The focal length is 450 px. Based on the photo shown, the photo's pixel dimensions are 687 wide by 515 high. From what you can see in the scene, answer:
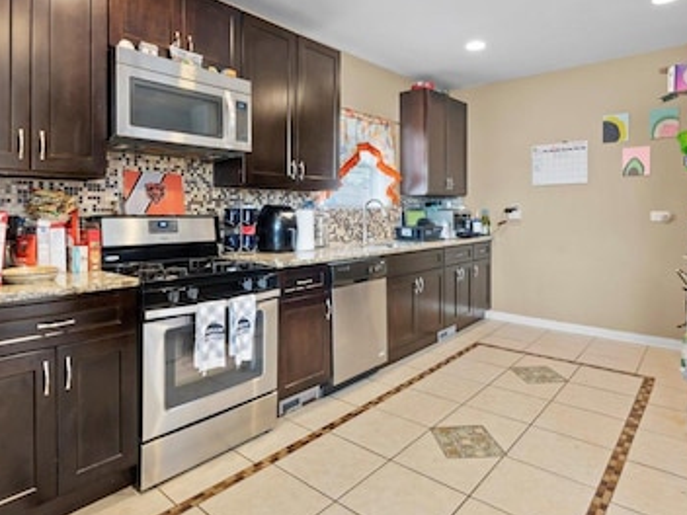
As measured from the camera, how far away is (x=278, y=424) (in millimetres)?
2612

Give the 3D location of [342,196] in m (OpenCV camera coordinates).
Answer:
(-0.01, -0.57, 3.98)

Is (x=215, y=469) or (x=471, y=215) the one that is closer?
(x=215, y=469)

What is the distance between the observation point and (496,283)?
16.2 ft

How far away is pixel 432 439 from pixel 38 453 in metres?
1.78

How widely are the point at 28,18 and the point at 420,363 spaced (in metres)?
3.22

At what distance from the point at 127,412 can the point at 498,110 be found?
442 centimetres

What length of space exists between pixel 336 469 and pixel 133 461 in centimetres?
90

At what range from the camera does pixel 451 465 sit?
7.29ft

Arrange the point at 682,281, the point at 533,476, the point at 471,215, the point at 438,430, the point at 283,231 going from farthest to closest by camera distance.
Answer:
the point at 471,215 → the point at 682,281 → the point at 283,231 → the point at 438,430 → the point at 533,476

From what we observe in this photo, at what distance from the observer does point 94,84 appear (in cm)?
203

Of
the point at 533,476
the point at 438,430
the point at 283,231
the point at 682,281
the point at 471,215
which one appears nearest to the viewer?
the point at 533,476

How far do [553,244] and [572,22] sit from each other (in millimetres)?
2122

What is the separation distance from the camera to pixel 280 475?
213 cm

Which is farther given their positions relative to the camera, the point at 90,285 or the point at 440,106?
the point at 440,106

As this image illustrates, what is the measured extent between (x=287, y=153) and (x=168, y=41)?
3.31 ft

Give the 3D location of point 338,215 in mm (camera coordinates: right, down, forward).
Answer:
(-46, -392, 3958)

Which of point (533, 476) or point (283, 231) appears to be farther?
point (283, 231)

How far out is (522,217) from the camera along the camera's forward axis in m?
4.68

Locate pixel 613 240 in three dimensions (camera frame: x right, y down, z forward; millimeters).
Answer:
(2507, -174, 4171)

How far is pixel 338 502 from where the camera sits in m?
1.95

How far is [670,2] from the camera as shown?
288cm

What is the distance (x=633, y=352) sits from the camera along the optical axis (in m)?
3.88
